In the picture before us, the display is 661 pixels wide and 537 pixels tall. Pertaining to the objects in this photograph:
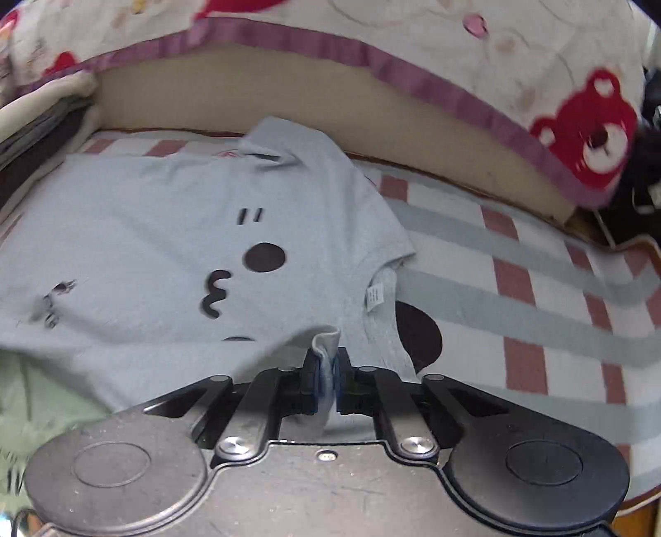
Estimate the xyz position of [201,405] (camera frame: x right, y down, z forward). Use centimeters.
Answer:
(-3.1, 3.1, 7.1)

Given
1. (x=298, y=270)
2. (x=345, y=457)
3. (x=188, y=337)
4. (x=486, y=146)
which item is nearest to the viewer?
(x=345, y=457)

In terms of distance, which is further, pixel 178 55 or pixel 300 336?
pixel 178 55

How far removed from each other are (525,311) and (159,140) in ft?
2.29

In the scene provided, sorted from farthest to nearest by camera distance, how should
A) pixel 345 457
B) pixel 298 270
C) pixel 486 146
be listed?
pixel 486 146, pixel 298 270, pixel 345 457

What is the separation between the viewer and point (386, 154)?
50.7 cm

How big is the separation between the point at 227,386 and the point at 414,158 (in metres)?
0.52

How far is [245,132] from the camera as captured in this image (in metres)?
0.53

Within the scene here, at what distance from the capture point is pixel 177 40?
1.227ft

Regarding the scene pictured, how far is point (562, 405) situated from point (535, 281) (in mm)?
192

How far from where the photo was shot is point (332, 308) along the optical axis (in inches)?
12.45

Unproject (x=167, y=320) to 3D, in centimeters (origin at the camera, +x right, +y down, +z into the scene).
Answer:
(-16.1, 3.8, 28.7)

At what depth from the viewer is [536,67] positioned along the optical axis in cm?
30.3

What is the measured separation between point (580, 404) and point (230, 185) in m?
0.56

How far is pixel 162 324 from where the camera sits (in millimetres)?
283

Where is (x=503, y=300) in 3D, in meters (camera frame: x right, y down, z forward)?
(0.232, 0.024, 0.359)

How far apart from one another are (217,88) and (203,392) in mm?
562

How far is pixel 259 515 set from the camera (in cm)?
3.9

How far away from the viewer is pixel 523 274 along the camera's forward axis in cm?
39.6

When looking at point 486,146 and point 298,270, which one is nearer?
point 298,270

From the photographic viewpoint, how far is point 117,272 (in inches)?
12.40

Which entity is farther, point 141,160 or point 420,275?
point 141,160

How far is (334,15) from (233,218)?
1.104 ft
